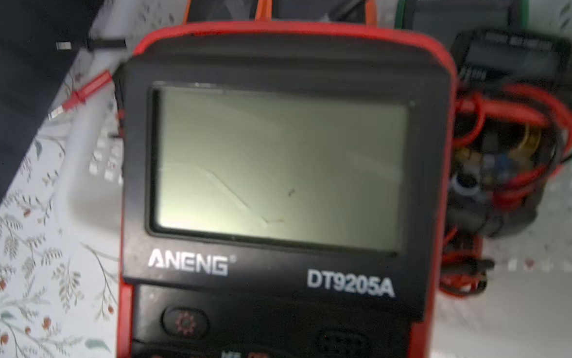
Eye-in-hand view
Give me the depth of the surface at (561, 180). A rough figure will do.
Approximately 19 cm.
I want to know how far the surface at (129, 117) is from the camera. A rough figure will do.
Approximately 8 cm.
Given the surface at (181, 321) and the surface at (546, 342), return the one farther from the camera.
The surface at (546, 342).
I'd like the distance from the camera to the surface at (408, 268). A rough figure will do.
Approximately 8 cm.
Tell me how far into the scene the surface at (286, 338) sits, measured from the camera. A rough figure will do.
Approximately 8 cm.
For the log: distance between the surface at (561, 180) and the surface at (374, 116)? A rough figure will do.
Approximately 18 cm.
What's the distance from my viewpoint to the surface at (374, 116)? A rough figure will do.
Approximately 8 cm.
